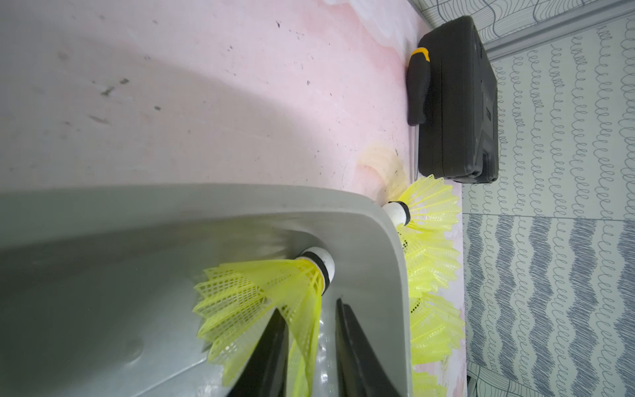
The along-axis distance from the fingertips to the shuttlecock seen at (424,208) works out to 13.7 cm.
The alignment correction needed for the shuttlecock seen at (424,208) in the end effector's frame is 11.6 cm to the right and 3.0 cm down.
